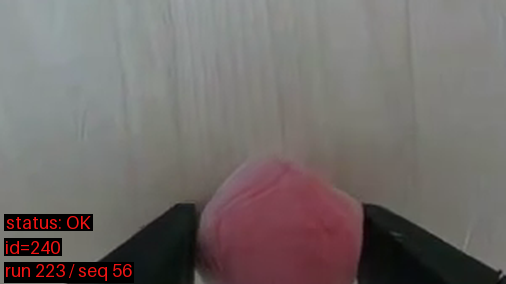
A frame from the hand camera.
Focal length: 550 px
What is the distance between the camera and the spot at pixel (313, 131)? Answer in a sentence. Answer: Its depth is about 4.3 inches.
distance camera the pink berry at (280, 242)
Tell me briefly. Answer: Somewhere near 3.6 inches.
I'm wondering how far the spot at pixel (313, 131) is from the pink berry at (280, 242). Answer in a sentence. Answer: It's about 1.0 inches.
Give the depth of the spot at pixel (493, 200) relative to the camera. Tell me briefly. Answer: Maybe 4.3 inches.
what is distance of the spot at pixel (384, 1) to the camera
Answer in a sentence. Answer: That's 4.2 inches.
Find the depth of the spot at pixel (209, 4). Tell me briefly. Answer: 4.2 inches or so.
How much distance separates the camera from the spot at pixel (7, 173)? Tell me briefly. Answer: Around 4.3 inches.
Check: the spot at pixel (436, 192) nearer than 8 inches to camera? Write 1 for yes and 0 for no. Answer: 1
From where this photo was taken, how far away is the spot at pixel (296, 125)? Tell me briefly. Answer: Roughly 4.2 inches from the viewpoint.
